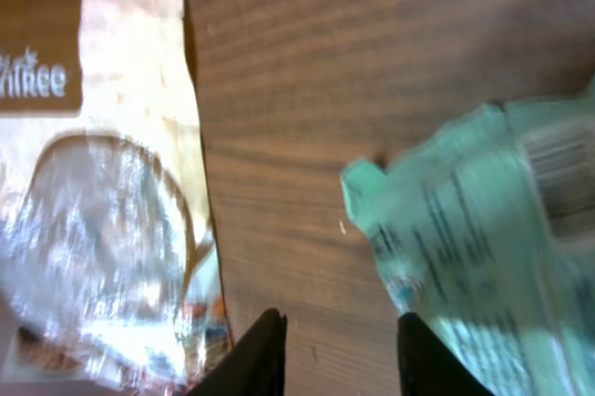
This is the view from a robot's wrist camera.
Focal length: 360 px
Printed on a clear overhead transparency and flipped over, which side of the barcode would the brown PanTree snack pouch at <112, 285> show up on, left or right?
right

Which of the brown PanTree snack pouch or the barcode has the larger y coordinate if y increases downward in the image?
the brown PanTree snack pouch

Once the picture is rotated 180 degrees, which would have the larger top-origin y pixel value, the green packet at <521, 222> or the brown PanTree snack pouch?
the green packet

Which of the barcode or the brown PanTree snack pouch would a ball rolled straight from the camera at constant speed hit first, if aimed at each in turn?
the barcode

With pixel x increasing to the right, is the image centre's x minus the barcode's x-coordinate positive or negative?
negative

Dragging the mouse pointer from the green packet at <521, 222> to the brown PanTree snack pouch in this image, which way would it move, right or left?
left

